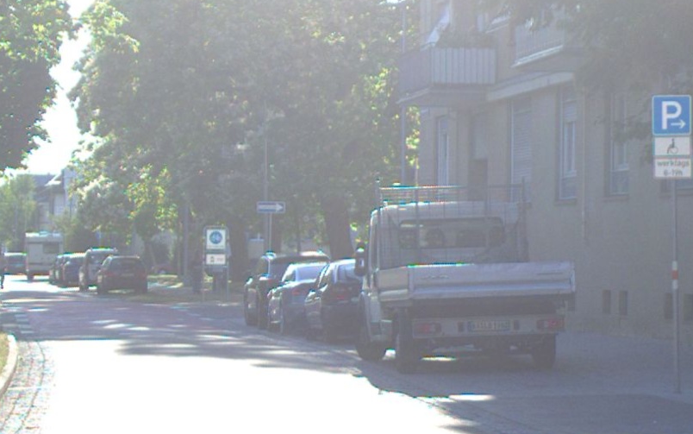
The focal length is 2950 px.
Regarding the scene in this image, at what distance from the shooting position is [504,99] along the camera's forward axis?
206 ft

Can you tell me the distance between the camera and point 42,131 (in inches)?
1567

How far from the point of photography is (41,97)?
40.3 m

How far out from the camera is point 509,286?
120 feet
